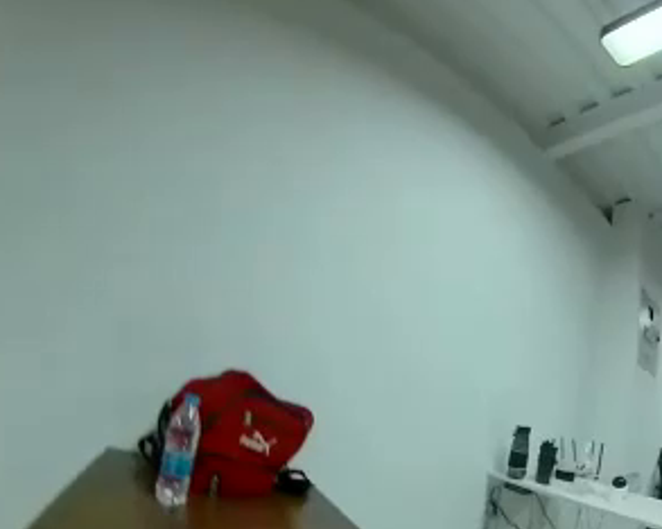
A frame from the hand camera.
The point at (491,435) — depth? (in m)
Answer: 1.25 m.
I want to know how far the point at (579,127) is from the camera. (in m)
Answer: 1.75 m.
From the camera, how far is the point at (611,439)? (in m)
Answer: 1.46 m.
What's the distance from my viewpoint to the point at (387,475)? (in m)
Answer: 1.03 m.
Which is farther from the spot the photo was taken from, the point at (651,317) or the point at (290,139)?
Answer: The point at (651,317).
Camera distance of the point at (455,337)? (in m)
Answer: 1.30 m.
